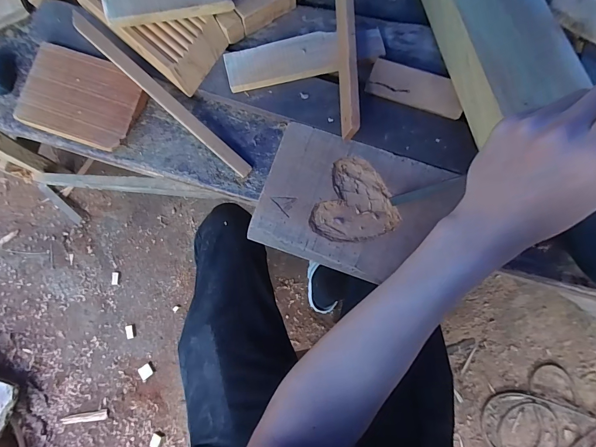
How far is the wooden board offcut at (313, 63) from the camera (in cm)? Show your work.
Edge pixels: (226, 72), (382, 38)
Actual size ≈ 19.3 cm
Size in the image = √((382 - 226)² + (72 - 38)²) = 160 px
Focal length ≈ 330 px
Distance from the camera = focal length × actual size / size in the image = 330 × 19.3 / 160 = 39.8 cm
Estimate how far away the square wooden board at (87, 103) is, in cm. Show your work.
Edge pixels: (26, 79), (138, 115)
Actual size ≈ 14.9 cm
Size in the image = √((138 - 26)² + (115 - 79)²) = 118 px
Distance from the camera = focal length × actual size / size in the image = 330 × 14.9 / 118 = 41.7 cm
